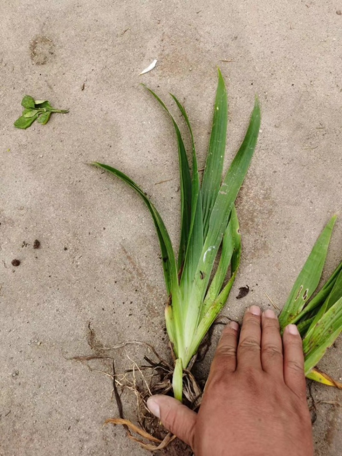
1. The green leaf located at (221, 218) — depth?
About 462 mm.
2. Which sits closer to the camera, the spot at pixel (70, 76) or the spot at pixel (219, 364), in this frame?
The spot at pixel (219, 364).
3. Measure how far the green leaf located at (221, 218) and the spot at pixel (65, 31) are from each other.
About 278 mm.
